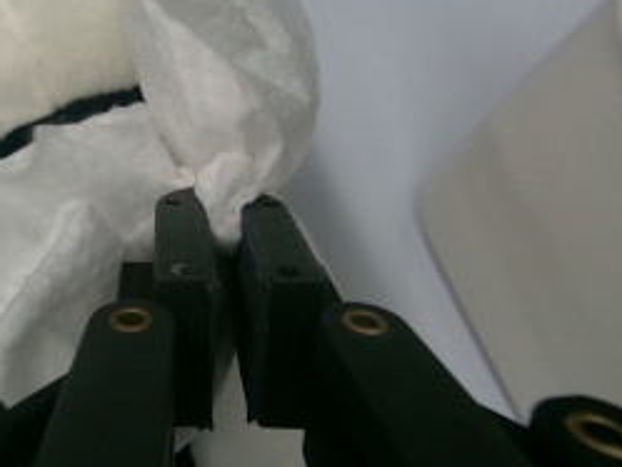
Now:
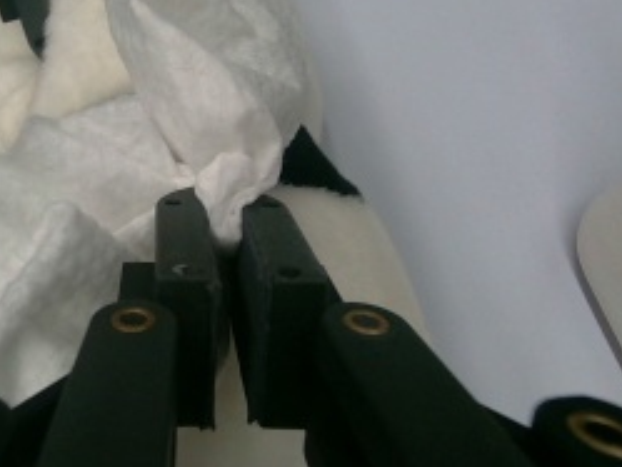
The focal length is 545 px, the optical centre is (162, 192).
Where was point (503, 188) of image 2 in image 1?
[361, 169]
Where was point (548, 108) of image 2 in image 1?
[398, 94]
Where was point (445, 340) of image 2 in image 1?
hidden
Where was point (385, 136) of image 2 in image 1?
hidden
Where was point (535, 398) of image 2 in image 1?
hidden
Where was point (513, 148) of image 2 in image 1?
[369, 133]
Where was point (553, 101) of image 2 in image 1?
[402, 87]
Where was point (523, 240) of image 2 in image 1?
[379, 215]
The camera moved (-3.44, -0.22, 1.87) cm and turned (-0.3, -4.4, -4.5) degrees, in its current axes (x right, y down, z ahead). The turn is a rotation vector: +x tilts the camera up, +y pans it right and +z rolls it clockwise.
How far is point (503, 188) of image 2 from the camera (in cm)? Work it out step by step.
Same point in image 1: (361, 169)
Lens distortion: small
Without the rotation = (361, 169) rotated by (0.3, 4.4, 4.5) degrees = (411, 183)
Shift in x = 411 - 503 = -92 px
Pixels from centre = 411 - 162 = 249 px
Depth = (focal length * move right - pixels from centre * move ahead) / shift = (545 * (-3.44) - 249 * 1.87) / (-92) = (-1874.8 - 465.63) / (-92) = -2340.43 / (-92) = 25.4 cm
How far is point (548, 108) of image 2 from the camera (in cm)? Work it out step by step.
Same point in image 1: (398, 94)
Lens distortion: small
Without the rotation = (398, 94) rotated by (0.3, 4.4, 4.5) degrees = (457, 109)
Shift in x = 457 - 548 = -91 px
Pixels from centre = 457 - 162 = 295 px
Depth = (focal length * move right - pixels from centre * move ahead) / shift = (545 * (-3.44) - 295 * 1.87) / (-91) = (-1874.8 - 551.65) / (-91) = -2426.45 / (-91) = 26.7 cm
